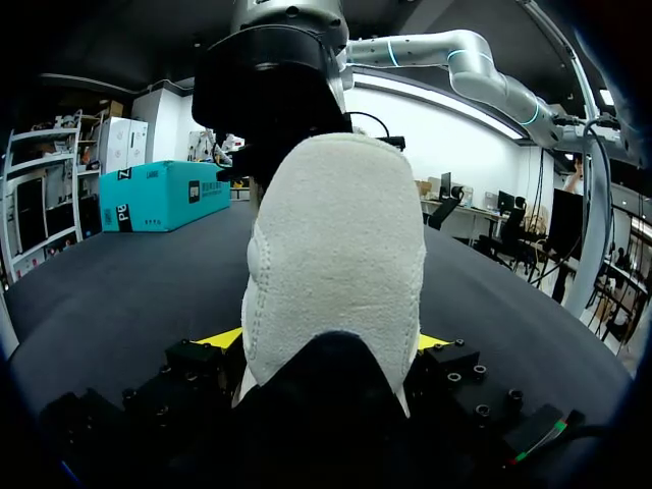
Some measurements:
Query: From where the camera sits, does pixel (155, 177) lie nearer than pixel (376, 210)?
Result: no
Query: From where the camera sits, does pixel (396, 109) lie nearer than pixel (400, 165)?
Result: no
Query: From where the camera sits, does pixel (337, 330) lie nearer than pixel (471, 303)?
Result: yes
Query: How far is pixel (354, 236) located from pixel (471, 303)? Round it. Use a full sentence.
Result: distance from pixel (354, 236) to pixel (471, 303) is roughly 22 cm
Query: Depth of pixel (354, 236) from the viewer? Round it. Use a full sentence.
Result: The distance from the camera to pixel (354, 236) comes out to 6 cm.
Query: What's the spatial distance between pixel (396, 109) and pixel (376, 210)? Round it. Use a full sentence.
Result: The straight-line distance between pixel (396, 109) and pixel (376, 210) is 374 cm.
